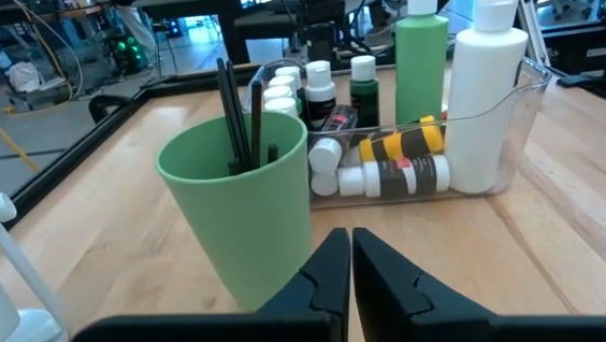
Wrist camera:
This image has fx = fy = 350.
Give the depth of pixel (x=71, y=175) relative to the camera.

It's about 47.7 cm away.

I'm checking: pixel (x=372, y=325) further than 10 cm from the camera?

no

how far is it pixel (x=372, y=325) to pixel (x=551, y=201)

It's about 29.9 cm.

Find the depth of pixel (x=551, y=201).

Roughly 29.7 cm from the viewpoint.

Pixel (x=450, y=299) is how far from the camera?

Approximately 6.1 cm.

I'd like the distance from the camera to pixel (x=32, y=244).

35.4 cm.

